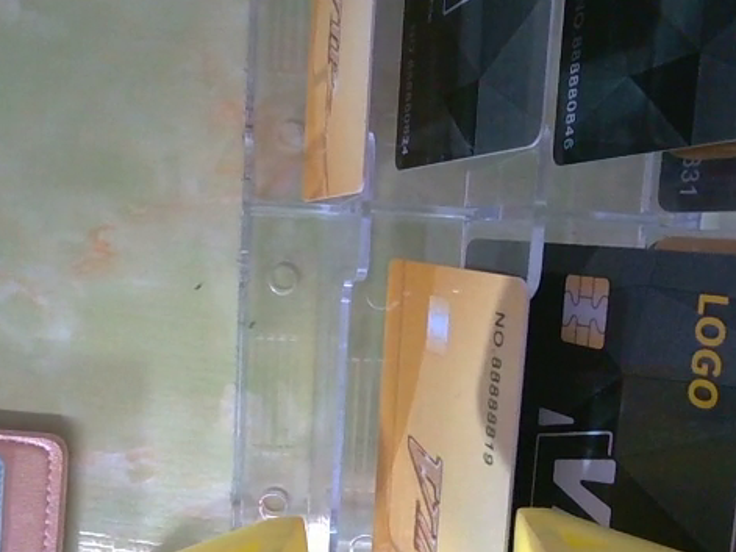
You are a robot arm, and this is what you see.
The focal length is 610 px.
Q: As seen in the picture, which way should the gripper move horizontally to make room between itself and the credit cards at pixel (646, 396)?
A: left
Q: Measured against the credit cards at pixel (646, 396), does the tan-gold card at pixel (443, 443) sit left or right in the frame?
A: left
